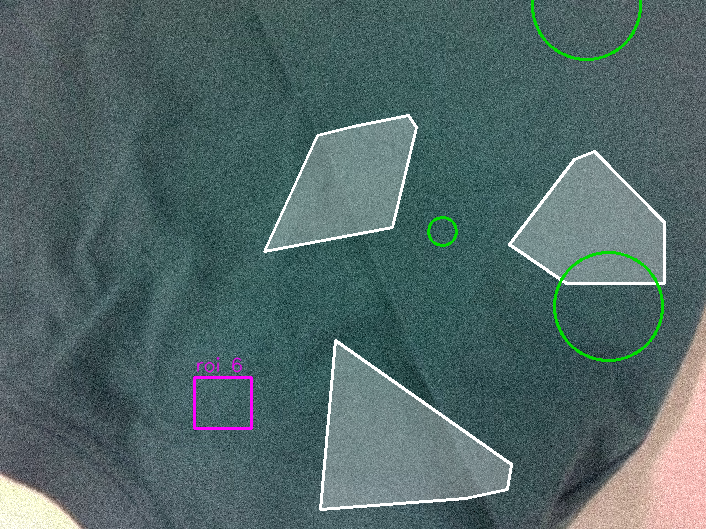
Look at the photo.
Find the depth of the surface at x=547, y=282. The camera is 21.4 cm from the surface at x=547, y=282.
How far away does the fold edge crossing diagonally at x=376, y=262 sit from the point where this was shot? Close to 22.6 cm.
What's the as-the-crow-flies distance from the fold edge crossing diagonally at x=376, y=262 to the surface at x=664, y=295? It comes to 9.0 cm.
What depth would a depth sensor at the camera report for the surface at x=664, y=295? It's 20.6 cm away.
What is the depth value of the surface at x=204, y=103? 24.7 cm or so.
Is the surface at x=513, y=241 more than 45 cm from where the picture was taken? No
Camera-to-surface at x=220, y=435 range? Somewhere near 22.6 cm.
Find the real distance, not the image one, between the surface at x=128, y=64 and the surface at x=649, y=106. That's roughly 18.4 cm.
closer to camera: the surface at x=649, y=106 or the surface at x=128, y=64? The surface at x=649, y=106, it seems.
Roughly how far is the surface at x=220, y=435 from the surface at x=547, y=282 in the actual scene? That's roughly 12.0 cm.
